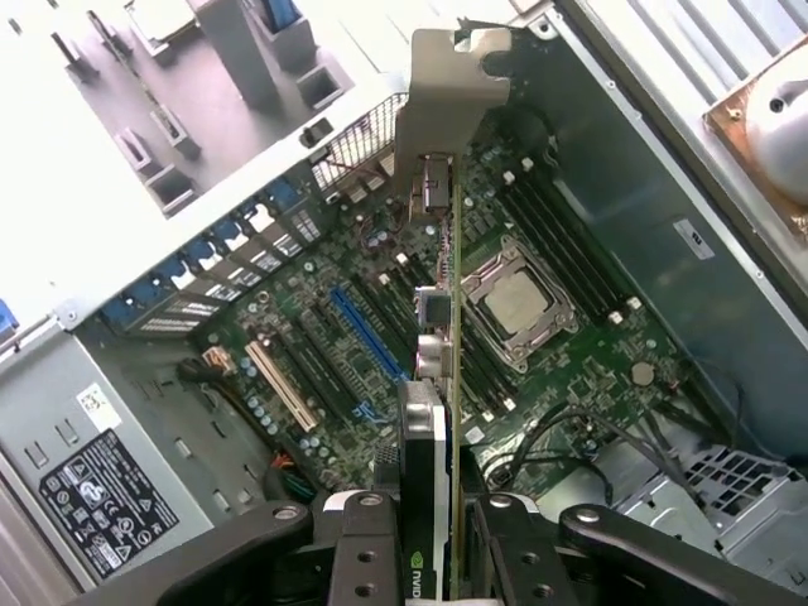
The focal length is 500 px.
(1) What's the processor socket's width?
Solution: The real-world width of the processor socket is close to 76mm.
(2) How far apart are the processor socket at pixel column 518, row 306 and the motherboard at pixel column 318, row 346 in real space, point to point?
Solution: The estimated distance from the motherboard at pixel column 318, row 346 to the processor socket at pixel column 518, row 306 is 171mm.
